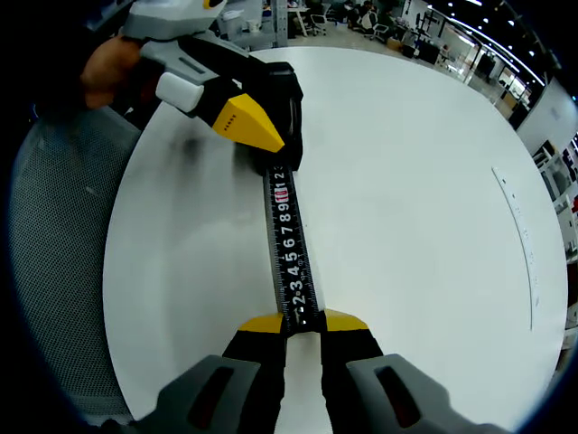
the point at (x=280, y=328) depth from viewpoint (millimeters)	86
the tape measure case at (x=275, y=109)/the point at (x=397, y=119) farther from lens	point at (x=397, y=119)
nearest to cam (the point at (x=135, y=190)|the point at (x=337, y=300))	point at (x=337, y=300)
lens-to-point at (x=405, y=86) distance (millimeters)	272
